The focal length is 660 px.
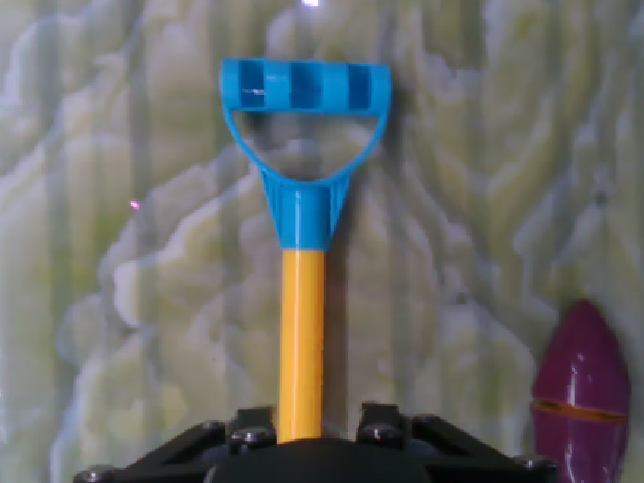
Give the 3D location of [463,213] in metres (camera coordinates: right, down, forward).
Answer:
(0.067, -0.013, 0.312)

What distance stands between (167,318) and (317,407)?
0.271 feet

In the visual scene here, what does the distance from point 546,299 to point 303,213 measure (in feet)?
0.40

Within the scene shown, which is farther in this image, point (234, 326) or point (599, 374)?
point (234, 326)

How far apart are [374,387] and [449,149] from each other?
0.12m

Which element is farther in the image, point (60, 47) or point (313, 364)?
point (60, 47)

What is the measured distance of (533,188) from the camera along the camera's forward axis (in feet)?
1.02

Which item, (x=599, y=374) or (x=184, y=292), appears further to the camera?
(x=184, y=292)

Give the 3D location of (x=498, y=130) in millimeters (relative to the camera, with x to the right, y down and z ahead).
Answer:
(84, -53, 311)

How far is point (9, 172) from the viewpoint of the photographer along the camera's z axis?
1.035ft

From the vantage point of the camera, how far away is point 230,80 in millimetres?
289

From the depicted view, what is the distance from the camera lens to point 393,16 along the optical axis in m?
0.31

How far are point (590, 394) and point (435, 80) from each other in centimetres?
15.6

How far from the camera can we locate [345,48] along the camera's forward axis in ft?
1.03

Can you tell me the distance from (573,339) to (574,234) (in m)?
0.05

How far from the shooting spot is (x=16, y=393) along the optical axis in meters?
0.32

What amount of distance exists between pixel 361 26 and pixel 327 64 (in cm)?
3.3

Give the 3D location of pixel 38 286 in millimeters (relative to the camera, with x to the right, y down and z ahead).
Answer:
(-134, 21, 316)

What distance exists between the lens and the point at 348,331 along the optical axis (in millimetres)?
313

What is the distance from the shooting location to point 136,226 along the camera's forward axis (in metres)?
0.32

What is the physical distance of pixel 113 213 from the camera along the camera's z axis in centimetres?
31.5
